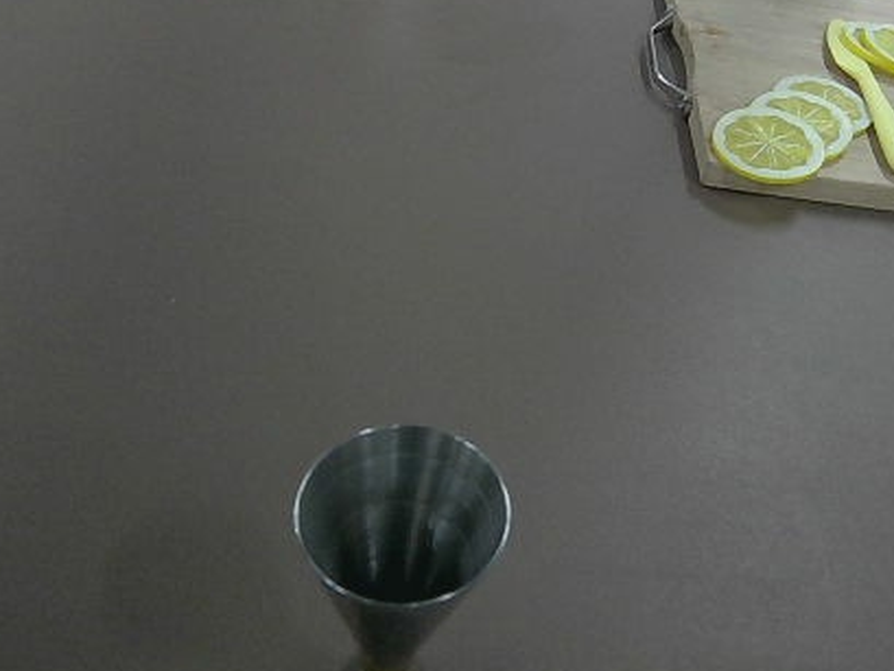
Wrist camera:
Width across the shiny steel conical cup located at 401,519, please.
5.1 cm
